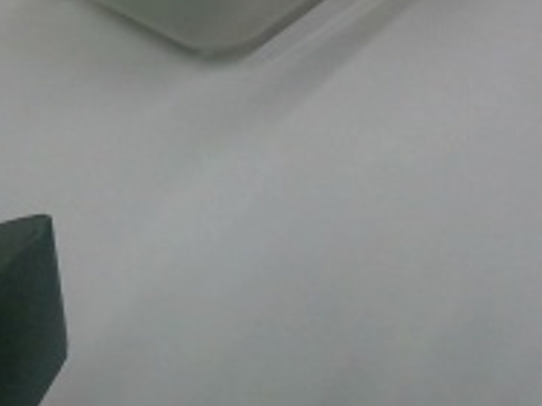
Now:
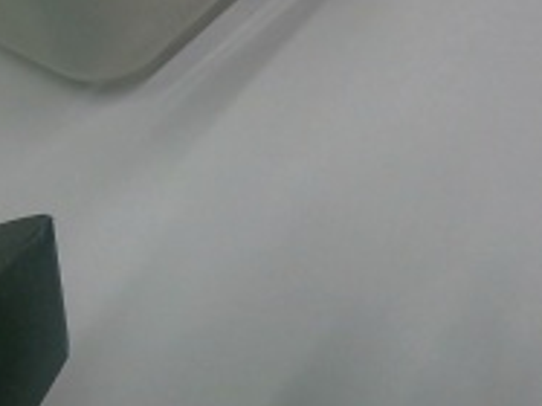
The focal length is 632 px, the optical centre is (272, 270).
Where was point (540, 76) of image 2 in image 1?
out of view
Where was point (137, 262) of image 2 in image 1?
[237, 203]
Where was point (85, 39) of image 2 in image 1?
[205, 8]
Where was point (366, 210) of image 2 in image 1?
[449, 176]
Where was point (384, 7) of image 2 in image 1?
[473, 6]
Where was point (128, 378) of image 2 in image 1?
[226, 297]
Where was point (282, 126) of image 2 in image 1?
[374, 100]
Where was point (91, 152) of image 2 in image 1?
[198, 109]
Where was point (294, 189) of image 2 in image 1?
[383, 154]
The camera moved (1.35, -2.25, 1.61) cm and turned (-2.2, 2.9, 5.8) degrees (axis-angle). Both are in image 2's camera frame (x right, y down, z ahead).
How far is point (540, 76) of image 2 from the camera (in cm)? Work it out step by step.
In image 1: out of view, so can't triangulate
Depth by eye ≈ 18.3 cm
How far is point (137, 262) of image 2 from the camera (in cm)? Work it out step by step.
In image 1: (237, 203)
Lens distortion: small
Corrected for the turn = (237, 203) rotated by (2.2, -2.9, -5.8) degrees = (197, 184)
Disparity in y = 184 - 262 = -78 px
Pixels from centre = 184 - 270 = -86 px
Depth = (focal length * move down - pixels from centre * move ahead) / disparity = (632 * (-2.25) - (-86) * 1.61) / (-78) = (-1422 - (-138.46)) / (-78) = -1283.54 / (-78) = 16.5 cm
